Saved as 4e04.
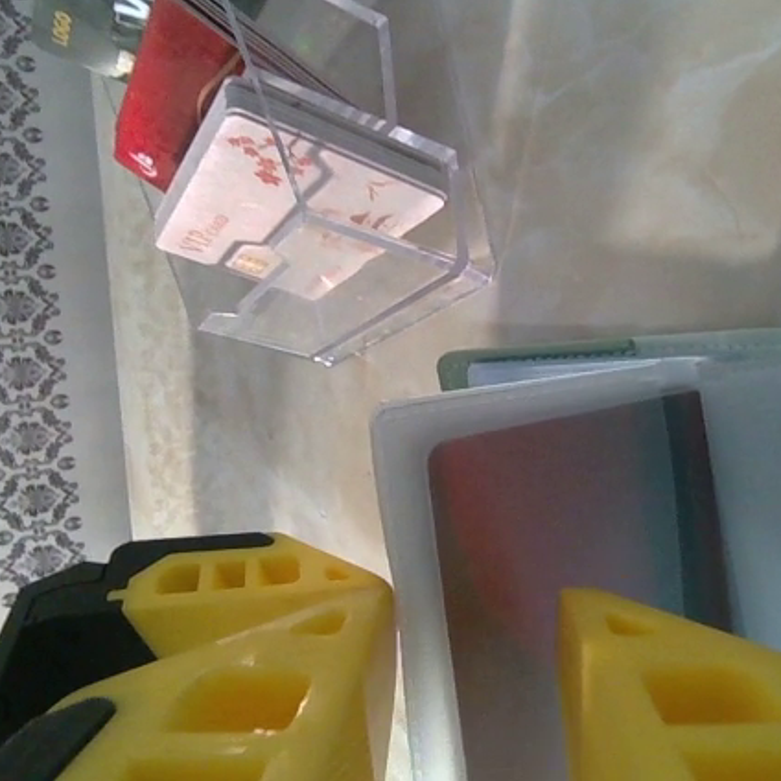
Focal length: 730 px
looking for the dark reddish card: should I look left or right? right
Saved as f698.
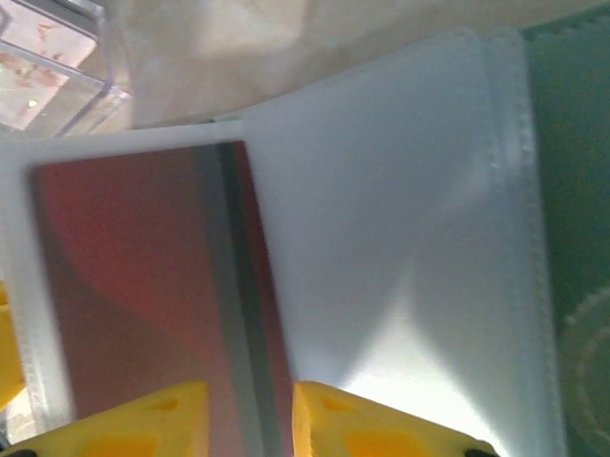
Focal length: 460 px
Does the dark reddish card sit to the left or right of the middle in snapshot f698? left
